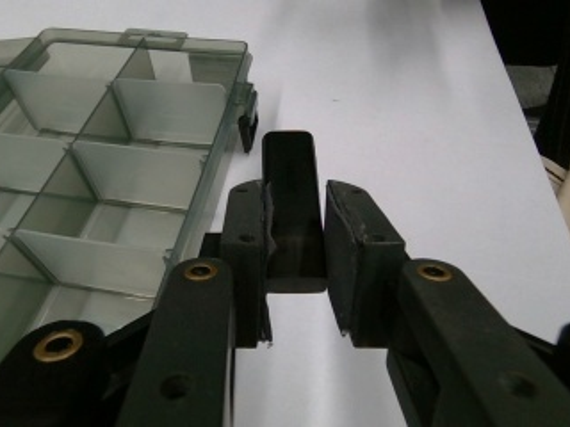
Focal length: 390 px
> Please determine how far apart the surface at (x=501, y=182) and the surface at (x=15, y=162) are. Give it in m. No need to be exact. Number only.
0.26
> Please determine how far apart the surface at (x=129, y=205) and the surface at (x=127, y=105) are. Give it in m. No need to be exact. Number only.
0.06
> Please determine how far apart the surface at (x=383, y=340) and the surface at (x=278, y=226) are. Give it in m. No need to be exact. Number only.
0.04
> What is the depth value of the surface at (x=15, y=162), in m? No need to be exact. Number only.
0.18
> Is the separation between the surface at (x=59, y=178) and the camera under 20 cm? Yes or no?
Yes
